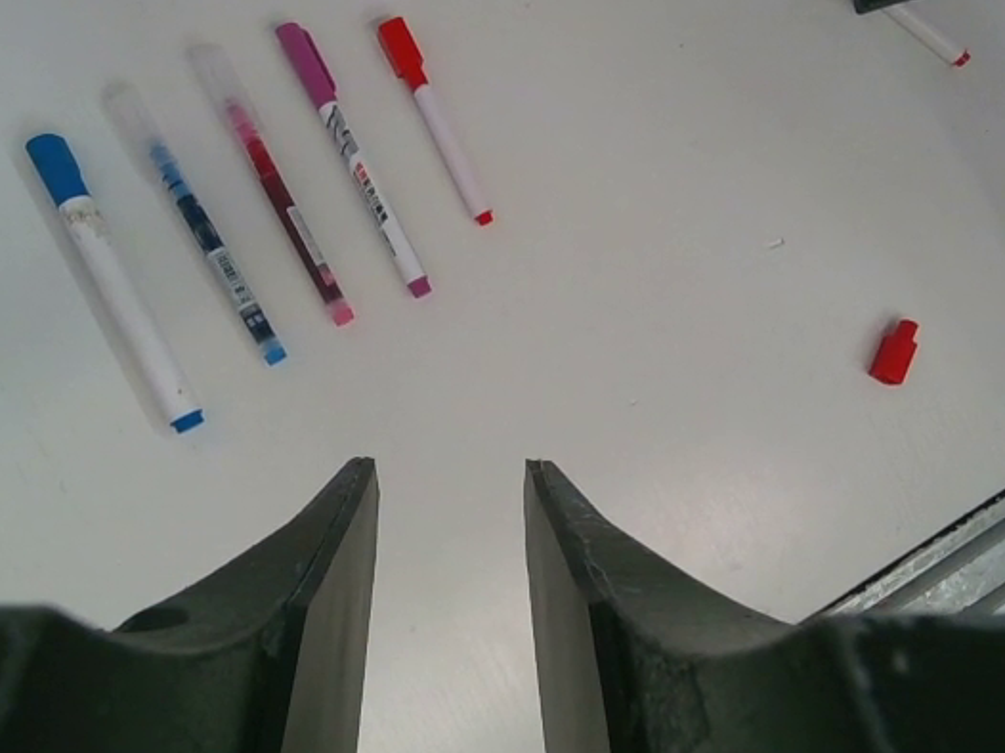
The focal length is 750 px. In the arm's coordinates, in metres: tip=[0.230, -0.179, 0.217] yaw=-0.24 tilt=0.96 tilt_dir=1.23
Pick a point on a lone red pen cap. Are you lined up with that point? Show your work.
Lone red pen cap: at (891, 350)
Going straight down, the gripper lands at: (387, 455)
Gap right in the image: about 0.262 m
Gap up in the image: about 0.053 m
Image right, in the arm's axes = (cos(yaw), sin(yaw)) = (cos(-0.24), sin(-0.24)) = (0.971, -0.238)
Image up, in the arm's axes = (-sin(yaw), cos(yaw)) = (0.238, 0.971)
Move = gap right * image right + gap up * image up = 0.262 * (0.971, -0.238) + 0.053 * (0.238, 0.971) = (0.267, -0.011) m
Target = tip + move = (0.230, -0.179) + (0.267, -0.011) = (0.497, -0.190) m
Length of the move = sqrt(0.267^2 + (-0.011)^2) = 0.267 m
Lined up (within 0.02 m)? 0.267 >= 0.02, so no
